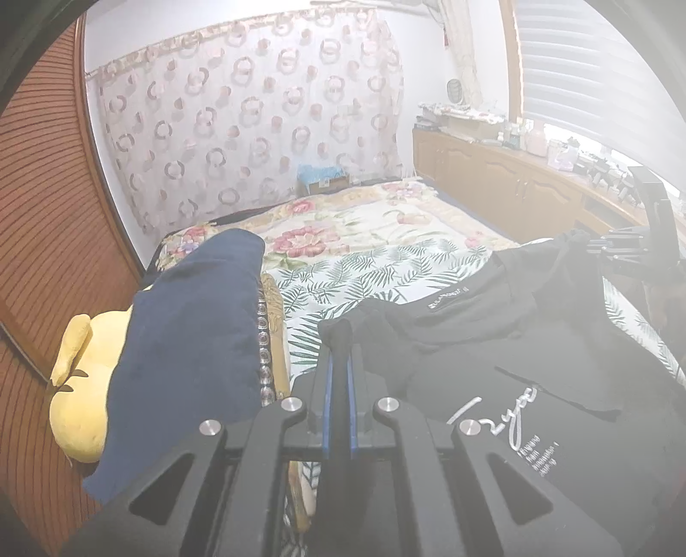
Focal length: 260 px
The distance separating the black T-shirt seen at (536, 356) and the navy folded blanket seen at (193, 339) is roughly 33 cm.
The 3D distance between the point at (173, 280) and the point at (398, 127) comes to 217 cm.
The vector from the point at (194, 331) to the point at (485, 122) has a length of 188 cm.
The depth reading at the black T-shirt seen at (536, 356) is 22 cm.
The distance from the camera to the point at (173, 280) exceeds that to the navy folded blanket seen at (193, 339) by 4 cm.
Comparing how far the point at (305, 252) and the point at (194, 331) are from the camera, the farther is the point at (305, 252).
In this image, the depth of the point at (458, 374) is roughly 21 cm.
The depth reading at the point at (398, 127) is 185 cm.
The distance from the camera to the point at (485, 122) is 128 cm.
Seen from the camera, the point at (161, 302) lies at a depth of 21 cm.
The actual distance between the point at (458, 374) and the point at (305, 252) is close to 77 cm.
